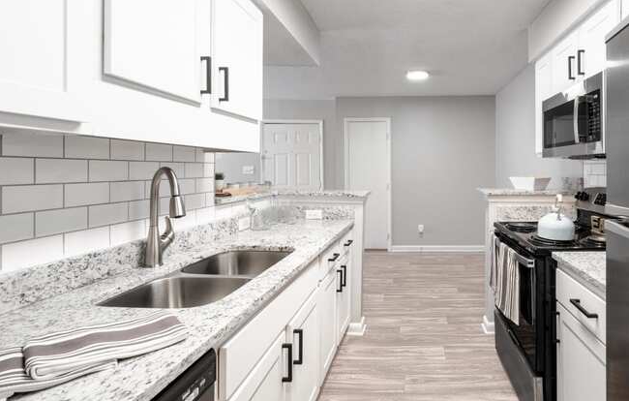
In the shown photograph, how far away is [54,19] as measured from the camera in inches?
36.1

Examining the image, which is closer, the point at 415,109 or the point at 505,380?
the point at 505,380

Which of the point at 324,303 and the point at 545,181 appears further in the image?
the point at 545,181

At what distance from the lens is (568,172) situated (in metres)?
3.98

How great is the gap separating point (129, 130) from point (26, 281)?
1.57 ft

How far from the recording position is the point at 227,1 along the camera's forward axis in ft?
6.01

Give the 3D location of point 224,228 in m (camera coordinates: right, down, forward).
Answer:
(-0.48, 0.15, 2.54)

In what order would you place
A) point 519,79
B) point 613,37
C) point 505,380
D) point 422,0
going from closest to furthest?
1. point 613,37
2. point 505,380
3. point 422,0
4. point 519,79

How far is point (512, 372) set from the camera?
2600 mm

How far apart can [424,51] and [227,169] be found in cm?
335

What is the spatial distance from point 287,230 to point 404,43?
91.6 inches

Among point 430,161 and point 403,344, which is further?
point 430,161

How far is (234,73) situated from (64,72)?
1.00m

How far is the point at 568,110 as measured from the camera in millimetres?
2594

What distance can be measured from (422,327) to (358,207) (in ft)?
3.47

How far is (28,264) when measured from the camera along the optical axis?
1.26 metres

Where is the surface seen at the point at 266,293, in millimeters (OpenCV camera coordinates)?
(-138, 266, 1364)

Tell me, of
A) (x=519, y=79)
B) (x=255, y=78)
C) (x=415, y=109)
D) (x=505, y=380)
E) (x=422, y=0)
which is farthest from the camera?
(x=415, y=109)

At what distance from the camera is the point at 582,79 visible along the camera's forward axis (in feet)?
8.54

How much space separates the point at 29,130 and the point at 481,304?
4088mm

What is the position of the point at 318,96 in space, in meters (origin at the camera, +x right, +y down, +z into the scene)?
(0.07, -1.57, 7.18)

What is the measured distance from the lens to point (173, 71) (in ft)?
4.55

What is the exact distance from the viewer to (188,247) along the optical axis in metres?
2.12
